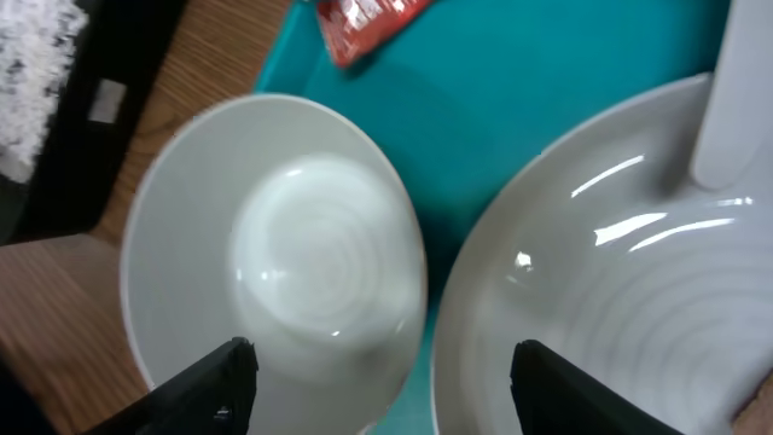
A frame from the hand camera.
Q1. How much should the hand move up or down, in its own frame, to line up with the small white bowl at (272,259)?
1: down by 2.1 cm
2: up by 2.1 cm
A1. 1

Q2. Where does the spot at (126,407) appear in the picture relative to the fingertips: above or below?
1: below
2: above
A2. 1

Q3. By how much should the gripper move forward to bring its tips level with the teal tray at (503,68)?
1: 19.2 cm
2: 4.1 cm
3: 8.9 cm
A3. 3

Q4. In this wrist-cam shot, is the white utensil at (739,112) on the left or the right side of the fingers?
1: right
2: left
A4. 1

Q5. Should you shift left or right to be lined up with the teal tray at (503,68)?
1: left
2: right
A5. 2

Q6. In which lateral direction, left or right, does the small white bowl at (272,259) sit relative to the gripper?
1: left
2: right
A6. 1

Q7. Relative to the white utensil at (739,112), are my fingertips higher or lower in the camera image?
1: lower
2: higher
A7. 1

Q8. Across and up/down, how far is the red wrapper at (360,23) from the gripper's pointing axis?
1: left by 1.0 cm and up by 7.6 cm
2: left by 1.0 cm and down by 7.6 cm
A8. 1

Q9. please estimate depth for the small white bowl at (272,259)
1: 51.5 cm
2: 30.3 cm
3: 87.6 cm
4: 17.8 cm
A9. 4

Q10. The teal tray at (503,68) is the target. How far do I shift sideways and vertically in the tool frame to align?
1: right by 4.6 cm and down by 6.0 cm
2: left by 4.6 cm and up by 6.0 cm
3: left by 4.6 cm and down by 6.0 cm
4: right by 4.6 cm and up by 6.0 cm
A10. 4

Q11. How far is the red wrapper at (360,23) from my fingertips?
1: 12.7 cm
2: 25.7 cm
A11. 1

